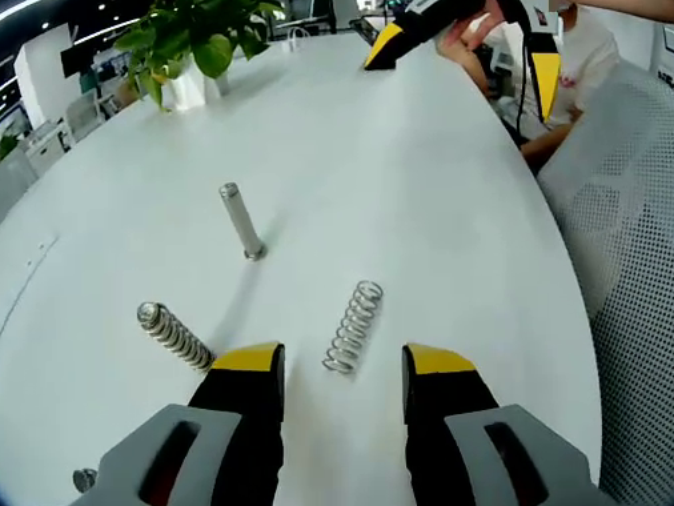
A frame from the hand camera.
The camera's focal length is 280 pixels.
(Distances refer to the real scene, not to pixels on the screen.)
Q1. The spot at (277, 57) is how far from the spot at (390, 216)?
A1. 91.4 cm

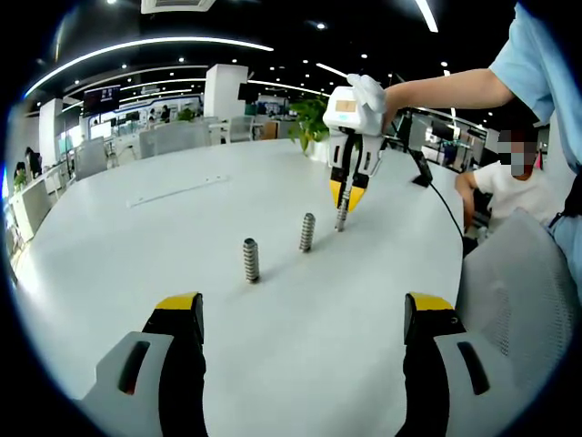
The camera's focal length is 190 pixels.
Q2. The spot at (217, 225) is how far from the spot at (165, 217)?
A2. 12.4 cm

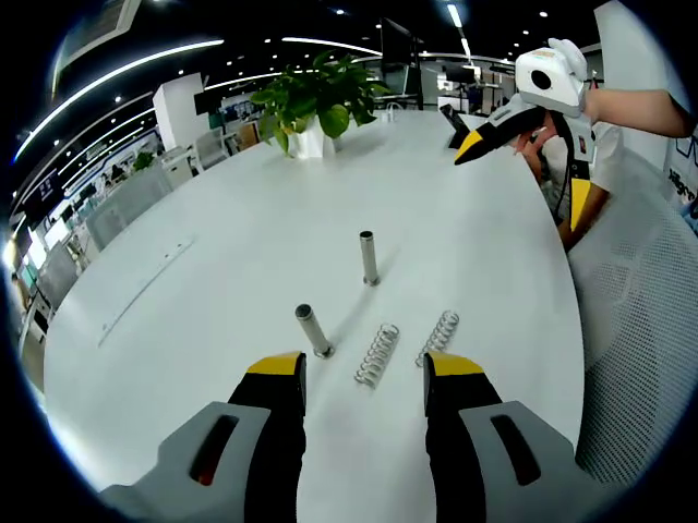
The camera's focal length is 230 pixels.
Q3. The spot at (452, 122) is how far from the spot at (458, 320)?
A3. 57.0 cm

